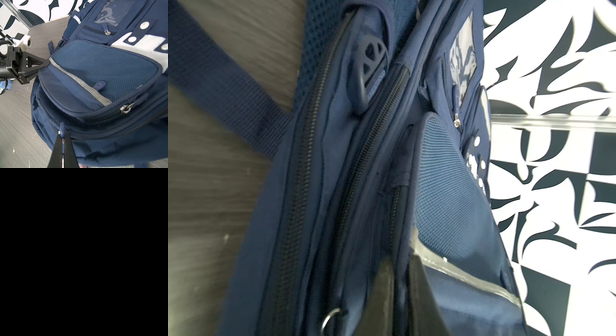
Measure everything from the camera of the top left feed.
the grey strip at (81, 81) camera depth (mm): 171
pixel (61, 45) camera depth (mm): 346
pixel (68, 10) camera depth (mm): 487
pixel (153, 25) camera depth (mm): 218
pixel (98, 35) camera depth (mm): 278
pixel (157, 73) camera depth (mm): 149
